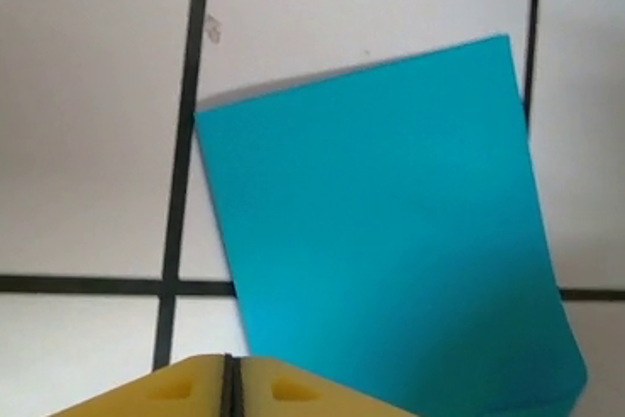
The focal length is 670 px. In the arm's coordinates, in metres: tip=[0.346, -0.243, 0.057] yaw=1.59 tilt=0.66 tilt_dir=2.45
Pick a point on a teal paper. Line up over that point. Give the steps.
Teal paper: pixel (375, 199)
Where the gripper would land: (125, 314)
Error right in the image ≈ 0.062 m
Error up in the image ≈ 0.022 m
Image right, in the arm's axes = (cos(yaw), sin(yaw)) = (cos(1.59), sin(1.59)) = (-0.019, 1.000)
Image up, in the arm's axes = (-sin(yaw), cos(yaw)) = (-1.000, -0.019)
Move = error right × image right + error up × image up = 0.062 × (-0.019, 1.000) + 0.022 × (-1.000, -0.019) = (-0.023, 0.062) m
New position = tip + move = (0.346, -0.243) + (-0.023, 0.062) = (0.323, -0.181) m
Length of the move = √((-0.023)² + 0.062²) = 0.066 m
Lined up to begin with (within 0.02 m)? 0.066 ≥ 0.02, so no
